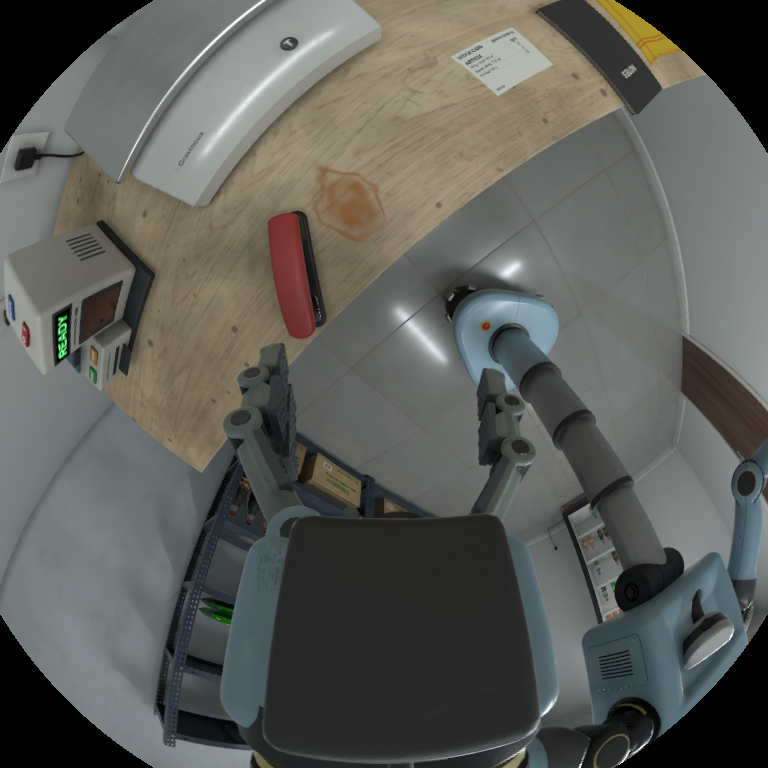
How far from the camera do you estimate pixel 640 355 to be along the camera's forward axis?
4.370ft

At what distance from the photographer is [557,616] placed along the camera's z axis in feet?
6.12

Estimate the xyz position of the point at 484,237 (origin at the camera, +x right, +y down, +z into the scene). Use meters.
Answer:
(0.451, -0.658, 1.032)

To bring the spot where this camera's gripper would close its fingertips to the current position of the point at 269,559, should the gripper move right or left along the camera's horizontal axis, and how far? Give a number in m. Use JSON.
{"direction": "left", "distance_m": 0.025}

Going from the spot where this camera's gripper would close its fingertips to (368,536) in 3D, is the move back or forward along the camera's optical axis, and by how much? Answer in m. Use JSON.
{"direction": "back", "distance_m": 0.114}

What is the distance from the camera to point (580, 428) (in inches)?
21.66

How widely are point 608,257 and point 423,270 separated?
1080 mm

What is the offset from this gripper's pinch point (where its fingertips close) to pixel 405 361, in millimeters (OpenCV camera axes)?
(111, -116, 1254)

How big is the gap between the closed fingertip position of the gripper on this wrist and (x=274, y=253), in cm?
19.9

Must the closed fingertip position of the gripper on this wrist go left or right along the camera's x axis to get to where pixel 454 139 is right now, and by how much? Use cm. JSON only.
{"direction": "right", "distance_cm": 7.8}

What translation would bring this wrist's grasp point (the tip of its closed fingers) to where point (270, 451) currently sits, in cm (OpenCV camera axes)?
(-3.5, 2.2, -7.2)

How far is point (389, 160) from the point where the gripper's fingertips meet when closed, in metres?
0.26

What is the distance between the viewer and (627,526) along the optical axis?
0.33m

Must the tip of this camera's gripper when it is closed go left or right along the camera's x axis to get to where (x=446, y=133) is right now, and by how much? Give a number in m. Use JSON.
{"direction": "right", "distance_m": 0.069}

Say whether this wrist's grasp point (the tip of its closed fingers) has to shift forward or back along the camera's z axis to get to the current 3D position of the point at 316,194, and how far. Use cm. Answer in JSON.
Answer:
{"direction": "forward", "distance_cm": 10.1}

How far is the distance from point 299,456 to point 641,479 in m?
3.90

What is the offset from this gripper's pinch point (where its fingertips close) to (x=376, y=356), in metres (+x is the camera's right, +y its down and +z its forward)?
(-0.040, -0.140, 1.238)

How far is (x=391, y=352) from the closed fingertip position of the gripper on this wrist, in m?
1.24

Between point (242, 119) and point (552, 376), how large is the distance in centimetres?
90.4

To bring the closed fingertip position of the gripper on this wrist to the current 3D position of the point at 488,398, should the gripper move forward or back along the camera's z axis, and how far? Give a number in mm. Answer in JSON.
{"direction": "back", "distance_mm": 21}
